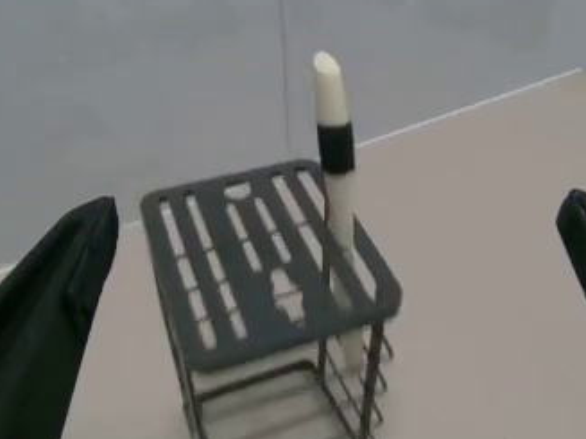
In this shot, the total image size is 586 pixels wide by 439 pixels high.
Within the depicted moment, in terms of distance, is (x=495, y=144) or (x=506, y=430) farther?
(x=495, y=144)

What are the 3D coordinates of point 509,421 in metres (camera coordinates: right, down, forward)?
(0.179, 0.166, 0.474)

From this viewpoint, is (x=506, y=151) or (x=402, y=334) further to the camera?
(x=506, y=151)

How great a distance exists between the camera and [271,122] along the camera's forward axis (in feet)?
2.598

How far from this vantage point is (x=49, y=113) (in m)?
0.629

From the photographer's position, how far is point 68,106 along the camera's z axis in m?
0.638

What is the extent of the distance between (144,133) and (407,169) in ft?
1.175

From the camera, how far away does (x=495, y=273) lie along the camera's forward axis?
2.108 feet

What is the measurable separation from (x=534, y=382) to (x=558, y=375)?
24 mm

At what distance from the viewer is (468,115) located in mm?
935

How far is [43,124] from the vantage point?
0.630m

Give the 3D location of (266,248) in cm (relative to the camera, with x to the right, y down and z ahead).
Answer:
(-1.5, 1.7, 33.9)

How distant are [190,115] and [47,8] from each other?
195 mm

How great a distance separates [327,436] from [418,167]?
18.20 inches

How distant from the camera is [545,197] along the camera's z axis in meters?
0.761

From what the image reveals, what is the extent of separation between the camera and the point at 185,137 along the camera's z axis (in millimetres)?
731

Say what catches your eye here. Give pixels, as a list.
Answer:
- wire rack (266, 269)
- white utensil (336, 137)

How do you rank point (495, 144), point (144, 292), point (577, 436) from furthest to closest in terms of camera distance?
point (495, 144)
point (144, 292)
point (577, 436)
